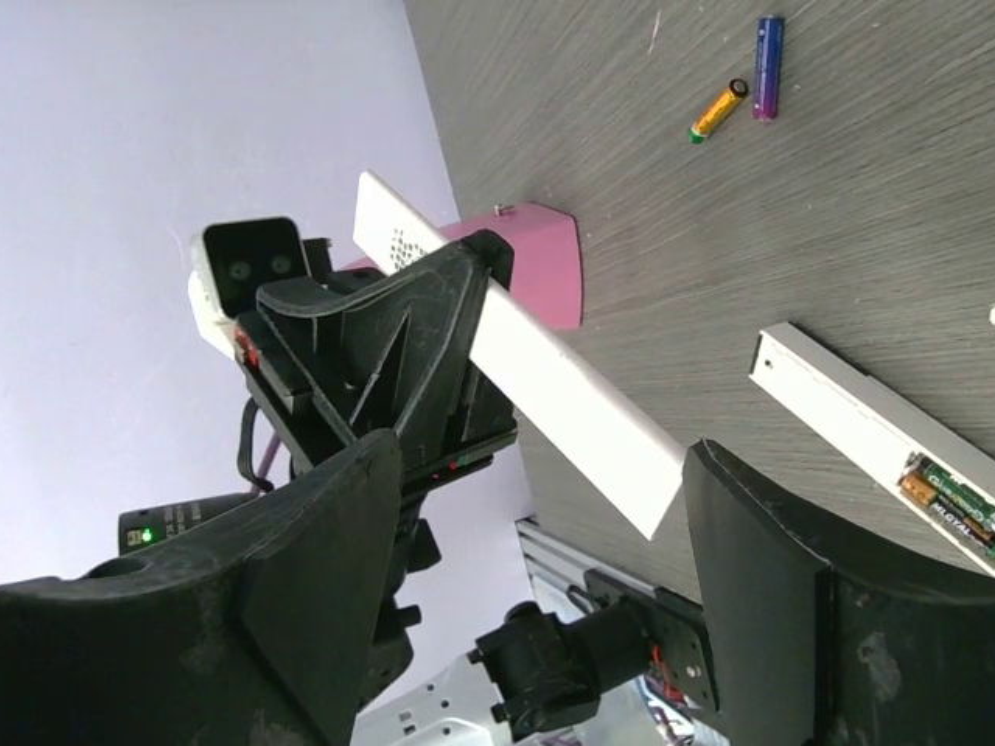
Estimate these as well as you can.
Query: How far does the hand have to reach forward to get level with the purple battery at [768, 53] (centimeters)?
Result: approximately 22.0 centimeters
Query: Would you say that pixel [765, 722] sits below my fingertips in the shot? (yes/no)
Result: yes
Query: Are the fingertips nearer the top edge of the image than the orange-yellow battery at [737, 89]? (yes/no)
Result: no
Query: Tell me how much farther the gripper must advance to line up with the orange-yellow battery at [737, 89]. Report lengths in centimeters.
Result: approximately 23.0 centimeters
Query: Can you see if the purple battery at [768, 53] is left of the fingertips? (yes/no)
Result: no
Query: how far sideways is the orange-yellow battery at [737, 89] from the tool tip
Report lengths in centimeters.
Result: right 9.0 centimeters
